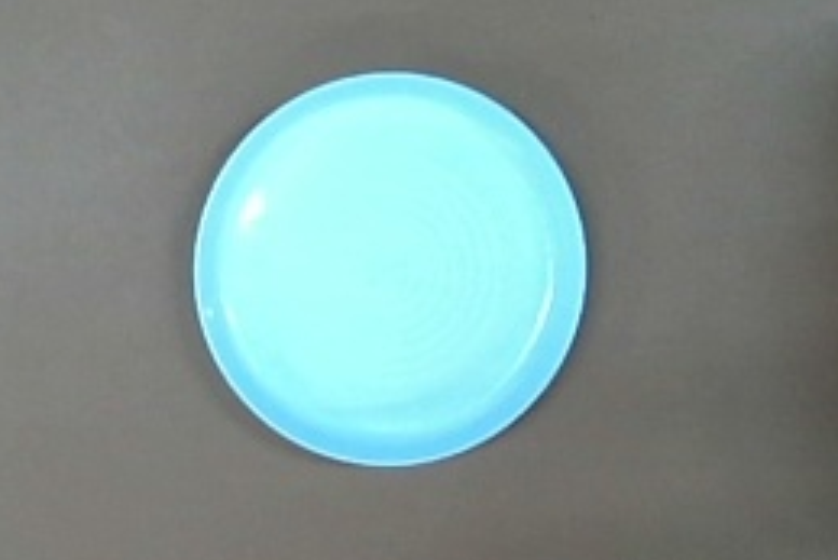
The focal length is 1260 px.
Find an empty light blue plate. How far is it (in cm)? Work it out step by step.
Pixel: (396, 270)
Endpoints: (391, 72), (391, 467)
Apparent size = 467 - 72 = 395 px
Physical size: about 18.8 cm
Distance = focal length * physical size / apparent size = 1260 * 18.8 / 395 = 60.0 cm
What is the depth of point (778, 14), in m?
0.592
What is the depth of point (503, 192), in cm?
59.7
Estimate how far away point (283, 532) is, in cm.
63.4
